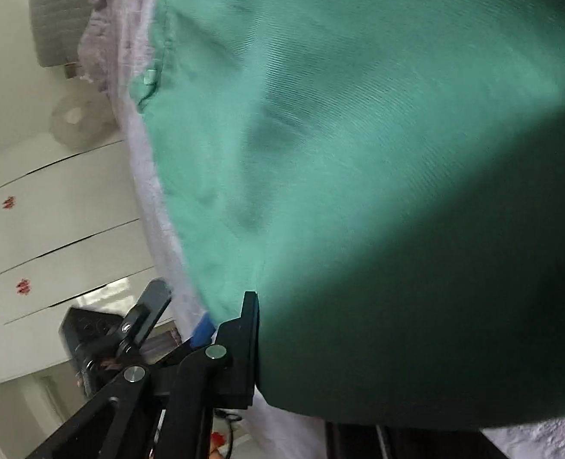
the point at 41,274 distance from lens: 132cm
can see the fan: Yes
